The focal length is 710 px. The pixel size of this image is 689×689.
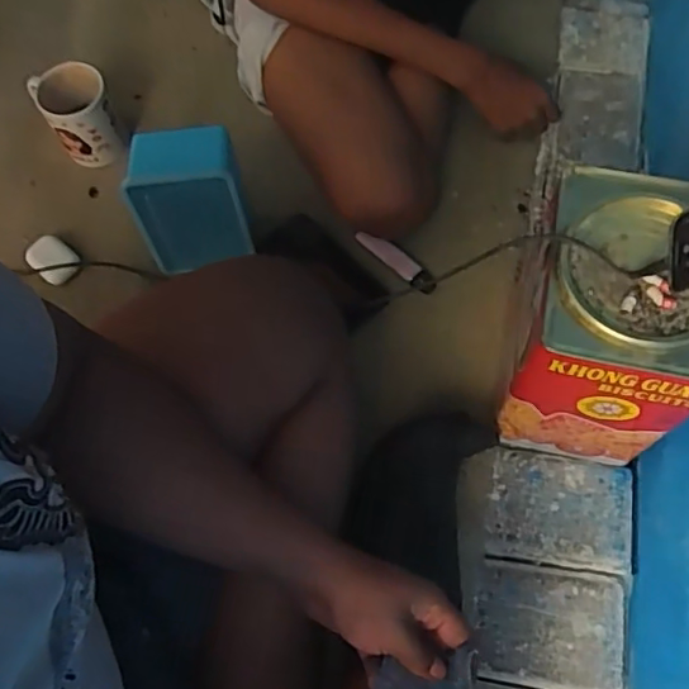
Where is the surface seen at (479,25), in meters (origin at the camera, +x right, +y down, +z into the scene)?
(0.187, -0.442, 0.988)

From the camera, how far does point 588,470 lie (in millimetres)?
714

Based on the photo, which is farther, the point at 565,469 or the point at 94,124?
the point at 94,124

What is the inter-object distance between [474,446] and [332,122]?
39.0 centimetres

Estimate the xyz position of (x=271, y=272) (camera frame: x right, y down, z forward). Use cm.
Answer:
(-6.8, -6.7, 66.4)

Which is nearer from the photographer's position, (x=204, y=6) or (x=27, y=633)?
(x=27, y=633)

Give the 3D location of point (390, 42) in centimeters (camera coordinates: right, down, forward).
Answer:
(5.2, -34.3, 80.8)

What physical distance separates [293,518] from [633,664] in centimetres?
36.4

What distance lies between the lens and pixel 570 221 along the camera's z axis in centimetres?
57.1

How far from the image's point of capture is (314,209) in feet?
2.72

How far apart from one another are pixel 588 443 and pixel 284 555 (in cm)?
32.6

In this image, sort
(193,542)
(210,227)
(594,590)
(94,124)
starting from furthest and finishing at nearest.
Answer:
1. (94,124)
2. (210,227)
3. (594,590)
4. (193,542)

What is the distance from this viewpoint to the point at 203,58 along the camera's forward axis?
3.109 feet

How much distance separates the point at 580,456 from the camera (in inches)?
28.10

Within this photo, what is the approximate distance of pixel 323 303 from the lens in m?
0.67

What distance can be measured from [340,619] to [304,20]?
0.64 m

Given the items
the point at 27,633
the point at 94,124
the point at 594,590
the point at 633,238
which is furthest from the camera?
the point at 94,124

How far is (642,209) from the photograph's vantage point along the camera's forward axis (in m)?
0.56

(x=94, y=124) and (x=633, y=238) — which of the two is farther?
(x=94, y=124)

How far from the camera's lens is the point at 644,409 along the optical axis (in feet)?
1.89

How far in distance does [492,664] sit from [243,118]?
709 millimetres

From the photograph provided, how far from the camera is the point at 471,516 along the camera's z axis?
0.70 metres

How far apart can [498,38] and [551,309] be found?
0.61 meters
